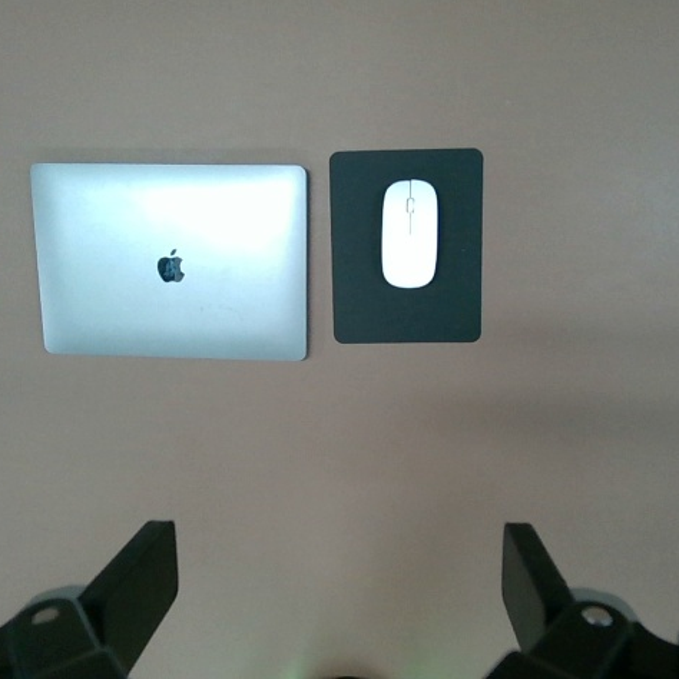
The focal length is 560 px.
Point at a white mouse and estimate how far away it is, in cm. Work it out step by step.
Pixel: (408, 205)
Edge pixels: (409, 179), (409, 287)
Size in pixels = 287 - 179 = 108 px
Actual size ≈ 11.4 cm
Depth = focal length * actual size / size in pixels = 560 * 11.4 / 108 = 59.1 cm
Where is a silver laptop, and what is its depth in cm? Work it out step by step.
Pixel: (166, 259)
Edge pixels: (38, 260), (306, 263)
Size in pixels = sqrt((306 - 38)^2 + (263 - 260)^2) = 268 px
Actual size ≈ 30.5 cm
Depth = focal length * actual size / size in pixels = 560 * 30.5 / 268 = 63.7 cm
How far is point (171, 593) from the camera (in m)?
0.151
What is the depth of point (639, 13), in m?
0.561
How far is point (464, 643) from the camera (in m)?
0.686
